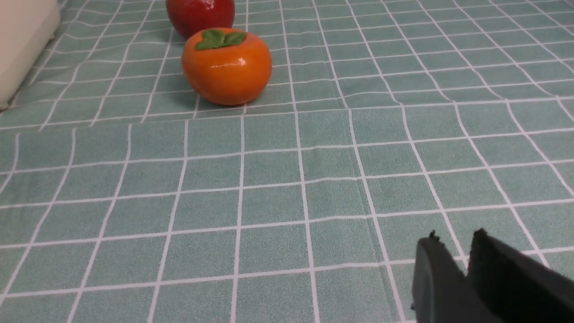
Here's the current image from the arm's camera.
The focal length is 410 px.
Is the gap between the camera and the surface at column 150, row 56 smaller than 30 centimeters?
No
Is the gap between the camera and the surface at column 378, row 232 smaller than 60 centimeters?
Yes
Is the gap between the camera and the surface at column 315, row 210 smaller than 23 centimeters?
No
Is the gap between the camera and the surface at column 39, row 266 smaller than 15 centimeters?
No
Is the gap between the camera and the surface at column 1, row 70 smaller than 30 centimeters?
No
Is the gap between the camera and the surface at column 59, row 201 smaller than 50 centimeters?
Yes
